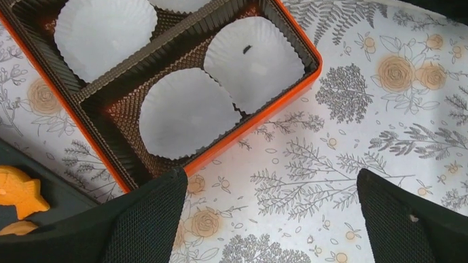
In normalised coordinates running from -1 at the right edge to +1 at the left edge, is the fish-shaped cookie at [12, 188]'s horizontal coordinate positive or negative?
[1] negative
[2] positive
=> 2
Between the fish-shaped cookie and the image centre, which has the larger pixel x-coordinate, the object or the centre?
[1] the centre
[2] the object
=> 1
